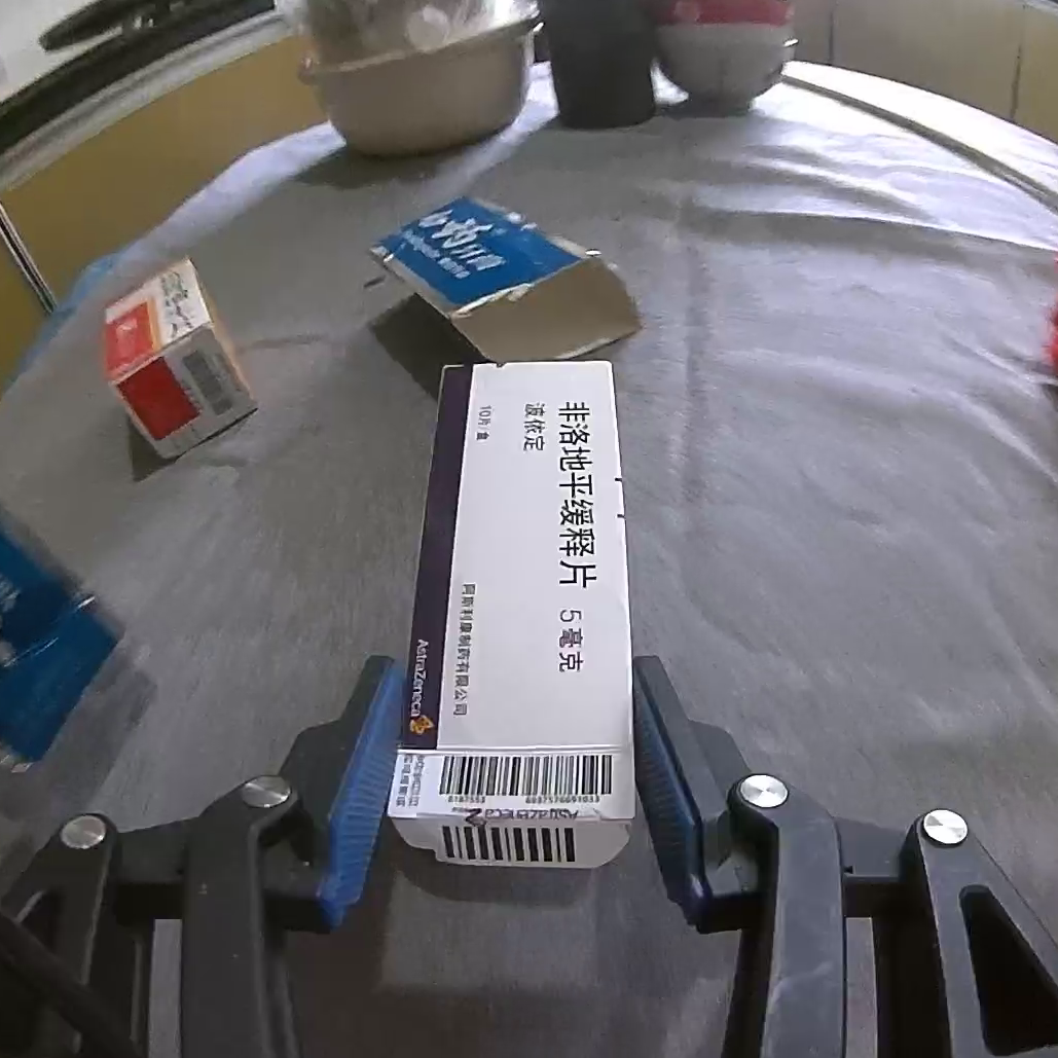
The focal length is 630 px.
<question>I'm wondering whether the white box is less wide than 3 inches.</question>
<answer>yes</answer>
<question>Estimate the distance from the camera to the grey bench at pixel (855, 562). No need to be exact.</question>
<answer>6 inches</answer>
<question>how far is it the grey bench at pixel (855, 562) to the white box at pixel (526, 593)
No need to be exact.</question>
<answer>4 inches</answer>
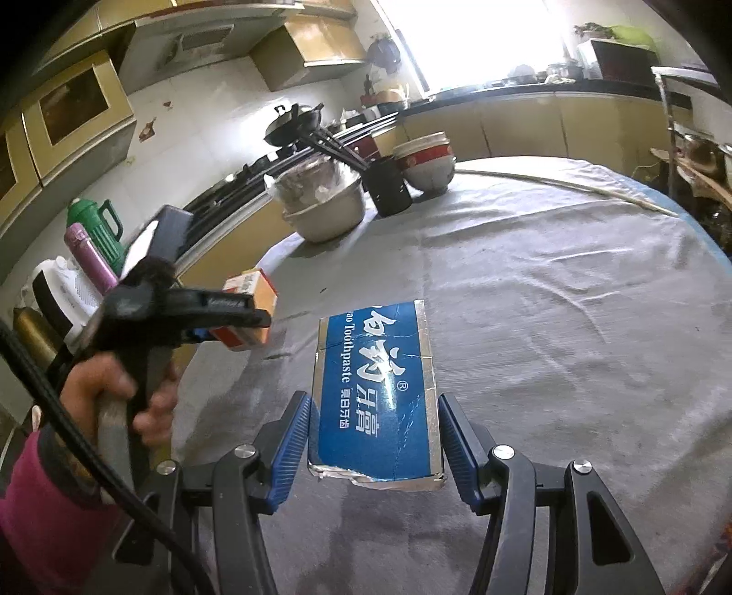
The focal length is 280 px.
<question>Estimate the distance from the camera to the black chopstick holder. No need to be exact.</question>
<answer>19 inches</answer>
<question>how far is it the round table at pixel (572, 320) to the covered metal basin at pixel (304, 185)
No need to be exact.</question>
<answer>18 inches</answer>
